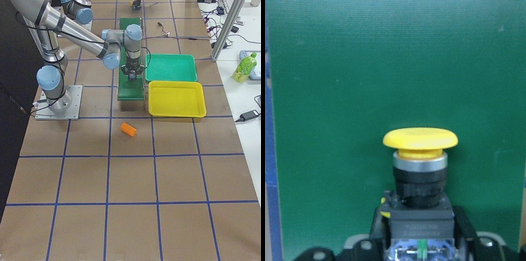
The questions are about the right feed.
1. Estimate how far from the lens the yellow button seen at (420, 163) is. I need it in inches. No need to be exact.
5 in
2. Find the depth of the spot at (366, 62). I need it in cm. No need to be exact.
14 cm
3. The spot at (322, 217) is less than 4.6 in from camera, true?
no
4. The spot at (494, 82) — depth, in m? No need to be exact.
0.14 m
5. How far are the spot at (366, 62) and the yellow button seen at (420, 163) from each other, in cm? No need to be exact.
6 cm
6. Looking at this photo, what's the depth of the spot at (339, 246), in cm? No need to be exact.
16 cm
